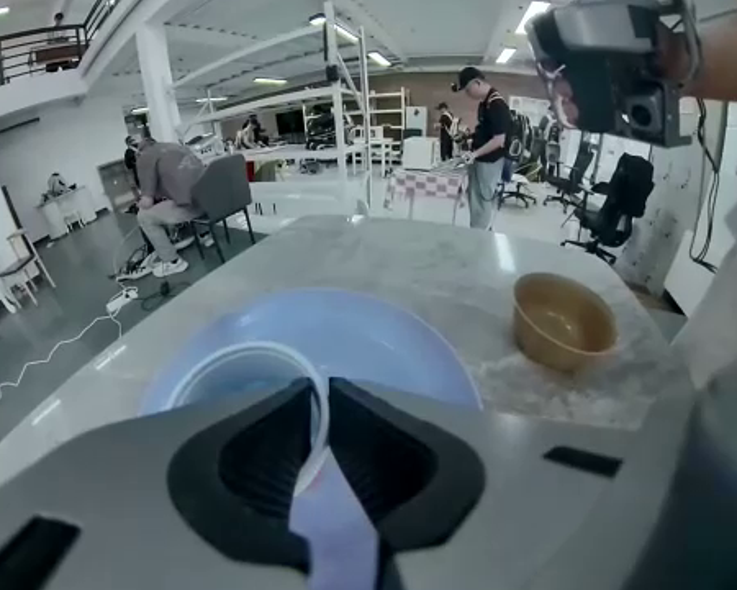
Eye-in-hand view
> Tell me how far it is between the spot at (454, 46) and the spot at (190, 187). Give it in meters. Return JSON.
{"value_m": 5.32}
> does the spot at (225, 254) sit closer to the lens than the spot at (190, 187) does
Return JSON.
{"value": false}
> Where along the depth axis is the spot at (146, 387), counting from the camera, in meters? Return JSON.
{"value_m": 0.18}
